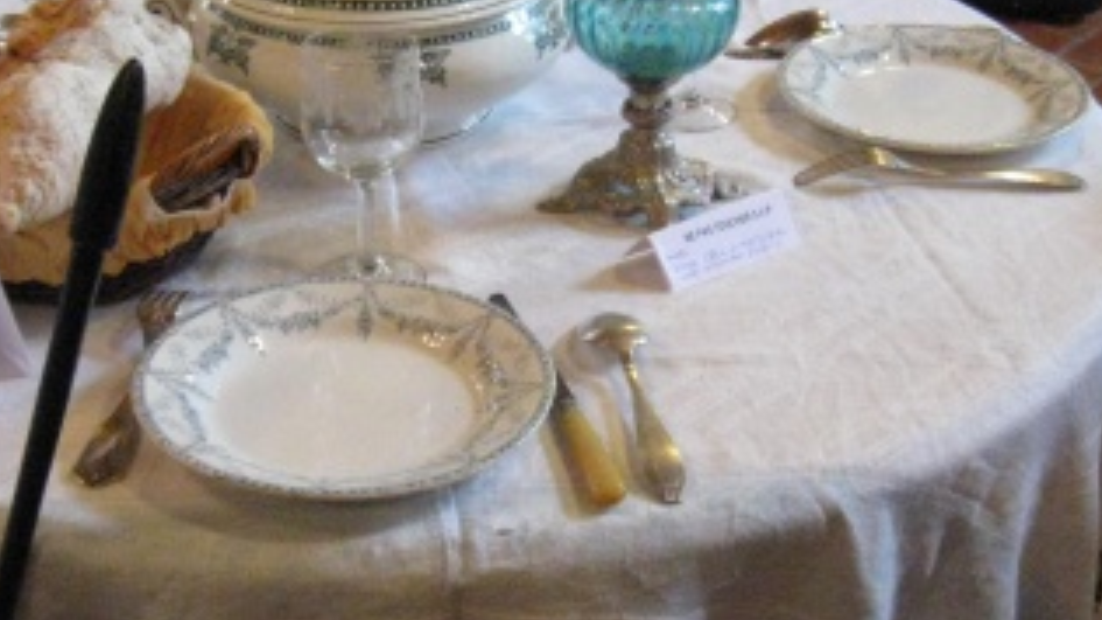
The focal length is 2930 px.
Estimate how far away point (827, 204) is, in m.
2.112
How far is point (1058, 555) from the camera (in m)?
1.949
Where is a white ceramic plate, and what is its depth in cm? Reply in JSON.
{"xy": [344, 390], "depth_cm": 187.3}
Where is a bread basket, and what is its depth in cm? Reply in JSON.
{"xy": [162, 187], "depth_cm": 196.9}
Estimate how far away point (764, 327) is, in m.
1.950
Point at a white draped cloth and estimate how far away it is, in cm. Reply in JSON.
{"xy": [498, 586], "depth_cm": 175.3}
